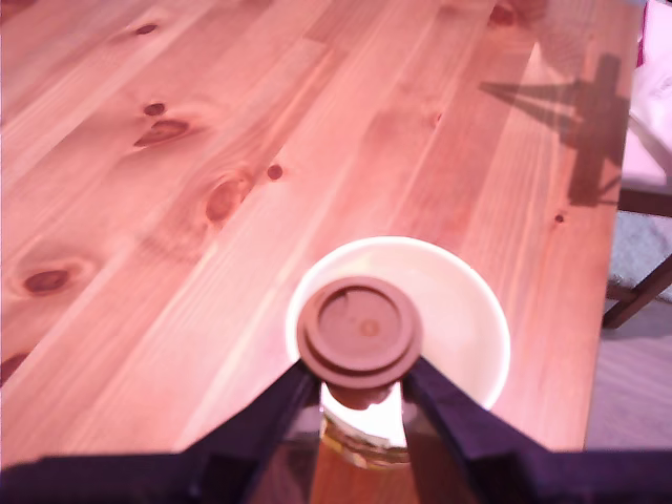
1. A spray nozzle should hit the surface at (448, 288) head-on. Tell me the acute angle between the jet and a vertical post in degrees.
76 deg
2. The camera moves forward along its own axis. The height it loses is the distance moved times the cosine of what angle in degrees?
34 deg
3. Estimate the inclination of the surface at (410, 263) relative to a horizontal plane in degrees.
78 deg
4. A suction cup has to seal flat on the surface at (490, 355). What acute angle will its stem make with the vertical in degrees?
69 deg
